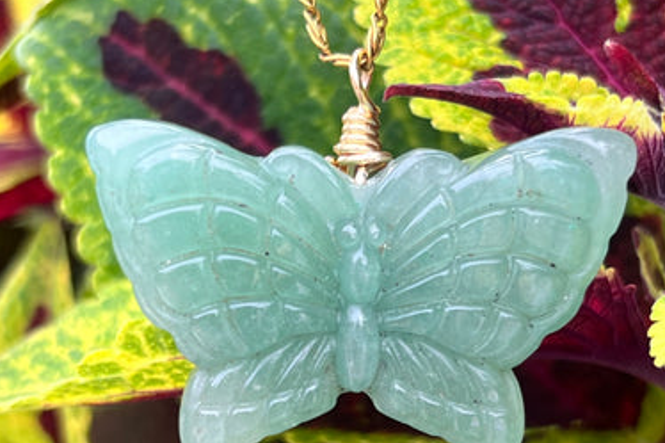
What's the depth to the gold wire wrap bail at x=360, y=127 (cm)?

14.1 cm

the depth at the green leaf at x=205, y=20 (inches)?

5.9 in

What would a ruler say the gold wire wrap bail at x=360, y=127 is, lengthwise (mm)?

10 mm

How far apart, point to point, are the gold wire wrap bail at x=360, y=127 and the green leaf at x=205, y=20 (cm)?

1.9 cm

